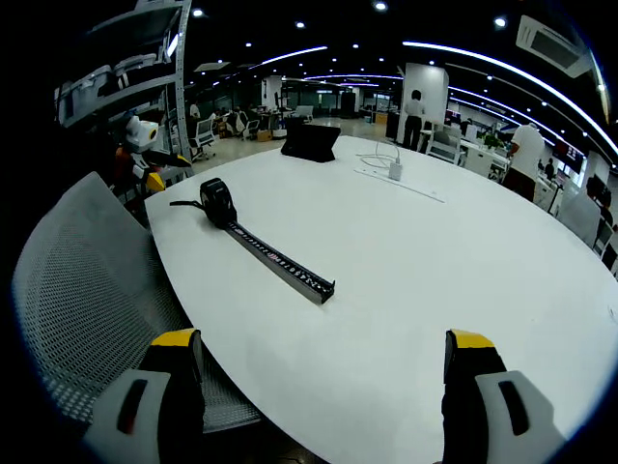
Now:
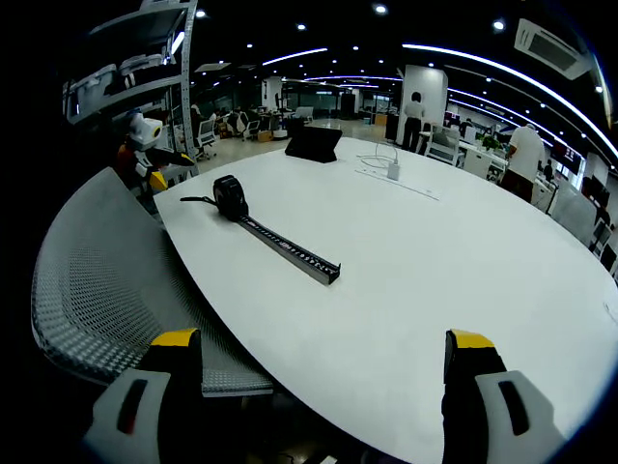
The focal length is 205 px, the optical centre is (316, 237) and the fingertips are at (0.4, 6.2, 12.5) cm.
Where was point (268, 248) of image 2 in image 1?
[256, 260]
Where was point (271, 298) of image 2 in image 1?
[257, 318]
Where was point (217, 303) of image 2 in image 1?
[198, 323]
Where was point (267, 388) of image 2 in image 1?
[254, 418]
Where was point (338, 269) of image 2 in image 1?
[332, 286]
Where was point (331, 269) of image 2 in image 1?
[324, 286]
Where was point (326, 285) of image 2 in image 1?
[318, 304]
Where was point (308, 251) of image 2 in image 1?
[299, 265]
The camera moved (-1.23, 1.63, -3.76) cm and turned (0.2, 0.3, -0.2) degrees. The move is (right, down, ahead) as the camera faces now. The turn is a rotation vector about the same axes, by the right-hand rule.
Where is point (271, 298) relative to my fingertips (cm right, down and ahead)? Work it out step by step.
Same point in image 1: (257, 318)
Lens distortion: too large to triangulate
Depth by eye ≈ 26.3 cm
Right of the camera ≈ -6.0 cm
Down from the camera ≈ 8.2 cm
From the fingertips = (right, down, depth) - fingertips = (-6.0, 8.2, 26.3) - (0.4, 6.2, 12.5) = (-6.4, 2.0, 13.8) cm
If I closed now, would that point be between the fingertips? no
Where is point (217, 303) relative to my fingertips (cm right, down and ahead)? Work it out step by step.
Same point in image 1: (198, 323)
Lens distortion: too large to triangulate
Depth by eye ≈ 24.9 cm
Right of the camera ≈ -13.6 cm
Down from the camera ≈ 9.1 cm
From the fingertips = (right, down, depth) - fingertips = (-13.6, 9.1, 24.9) - (0.4, 6.2, 12.5) = (-14.0, 2.9, 12.4) cm
If I closed now, would that point be between the fingertips? no
